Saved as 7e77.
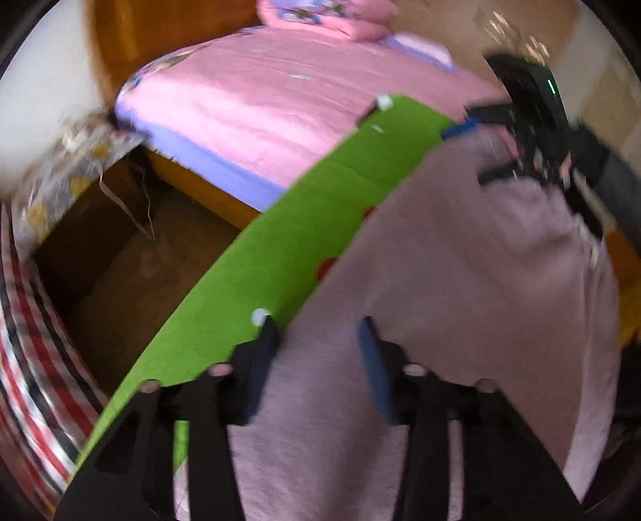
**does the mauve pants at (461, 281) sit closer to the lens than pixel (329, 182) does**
yes

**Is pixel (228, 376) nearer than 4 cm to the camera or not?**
no

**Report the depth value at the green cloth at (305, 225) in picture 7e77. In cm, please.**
15.6 cm from the camera.

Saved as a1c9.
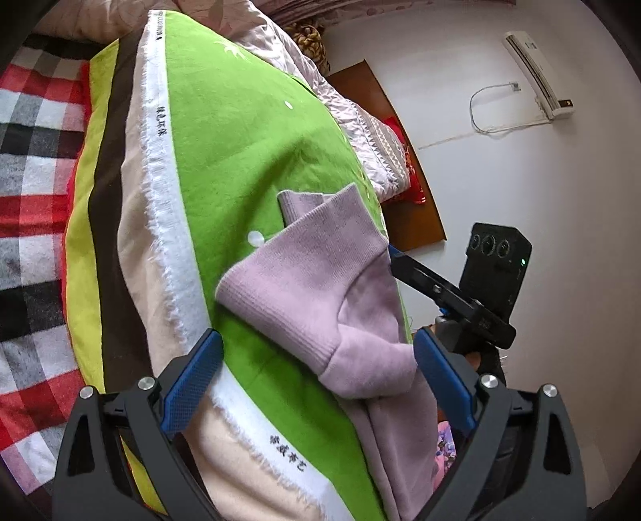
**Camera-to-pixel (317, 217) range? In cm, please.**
The camera is 15.3 cm from pixel (317, 217).

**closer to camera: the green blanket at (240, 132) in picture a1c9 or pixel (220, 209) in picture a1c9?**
The closer one is pixel (220, 209) in picture a1c9.

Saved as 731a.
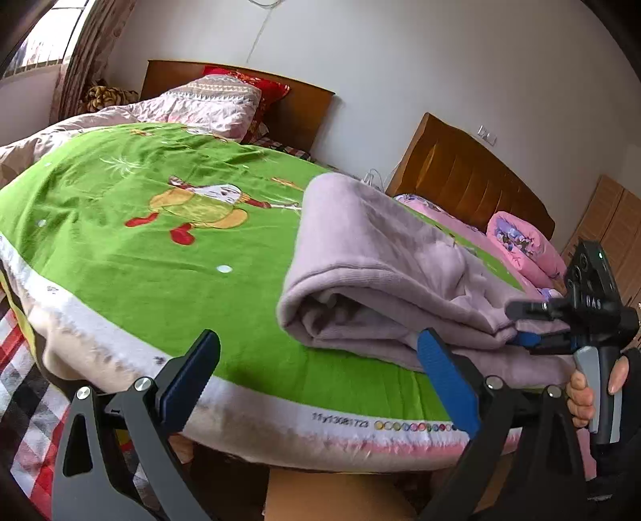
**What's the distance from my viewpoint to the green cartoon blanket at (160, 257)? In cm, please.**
About 15.3 cm from the camera.

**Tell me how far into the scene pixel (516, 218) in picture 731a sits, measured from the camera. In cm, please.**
It's 133.6 cm away.

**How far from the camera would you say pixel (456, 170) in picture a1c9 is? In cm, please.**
I'd estimate 142.0 cm.

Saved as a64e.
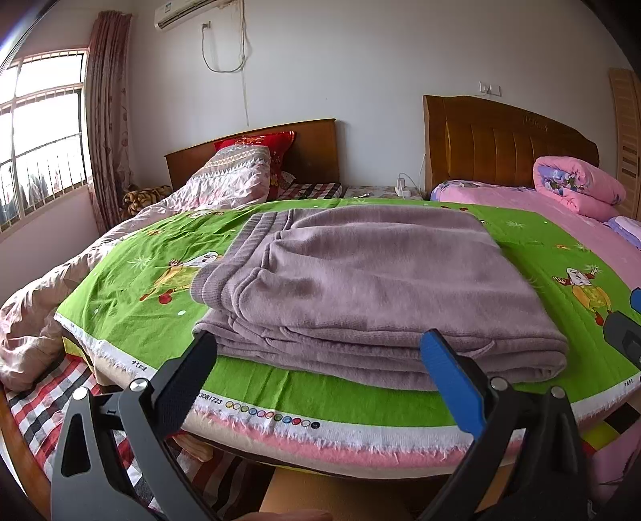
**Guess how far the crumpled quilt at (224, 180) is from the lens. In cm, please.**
Estimated at 128.8 cm.

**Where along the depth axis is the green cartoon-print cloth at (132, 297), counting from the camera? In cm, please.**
The camera is 29.7 cm from the green cartoon-print cloth at (132, 297).

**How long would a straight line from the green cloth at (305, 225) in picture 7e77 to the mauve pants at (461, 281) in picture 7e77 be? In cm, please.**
~10.4 cm

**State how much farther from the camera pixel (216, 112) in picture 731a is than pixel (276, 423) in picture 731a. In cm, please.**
84.9 cm, approximately.

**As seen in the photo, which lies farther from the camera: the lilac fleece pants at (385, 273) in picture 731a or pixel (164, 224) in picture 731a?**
Pixel (164, 224) in picture 731a is further away.

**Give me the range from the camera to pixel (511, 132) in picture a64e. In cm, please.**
It's roughly 111.6 cm from the lens.

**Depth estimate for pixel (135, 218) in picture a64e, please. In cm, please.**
106.3 cm, roughly.

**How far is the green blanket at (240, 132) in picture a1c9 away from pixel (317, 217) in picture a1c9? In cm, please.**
That's roughly 7.6 cm.

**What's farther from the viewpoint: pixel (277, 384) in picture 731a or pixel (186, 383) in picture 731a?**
I'd go with pixel (277, 384) in picture 731a.

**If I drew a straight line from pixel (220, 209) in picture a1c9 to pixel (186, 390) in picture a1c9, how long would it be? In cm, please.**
About 8.6 cm.

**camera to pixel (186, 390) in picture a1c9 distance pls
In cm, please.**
It's roughly 7.2 cm from the lens.

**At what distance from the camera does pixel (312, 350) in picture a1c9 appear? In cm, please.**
Roughly 11.0 cm from the viewpoint.

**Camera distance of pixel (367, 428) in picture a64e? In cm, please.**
The camera is 13.4 cm from pixel (367, 428) in picture a64e.

